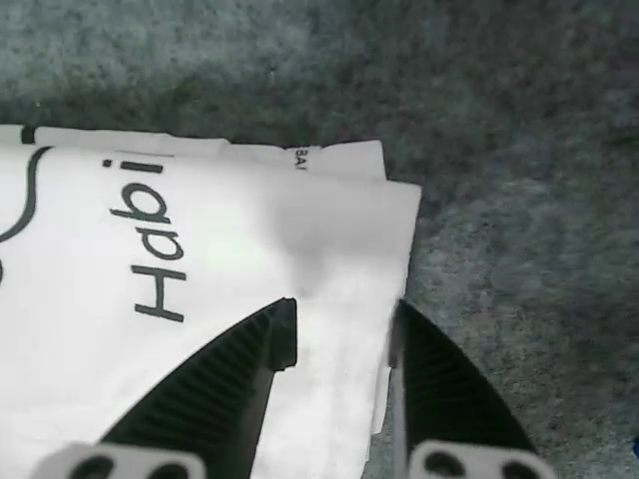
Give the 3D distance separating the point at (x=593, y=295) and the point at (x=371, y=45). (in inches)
approximately 4.9 inches

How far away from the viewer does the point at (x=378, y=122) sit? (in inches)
approximately 5.5 inches

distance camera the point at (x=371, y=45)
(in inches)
approximately 5.1 inches

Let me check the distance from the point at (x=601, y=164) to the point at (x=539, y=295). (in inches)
approximately 2.1 inches

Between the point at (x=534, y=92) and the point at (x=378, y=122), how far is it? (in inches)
approximately 1.9 inches

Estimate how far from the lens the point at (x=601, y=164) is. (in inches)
approximately 5.7 inches

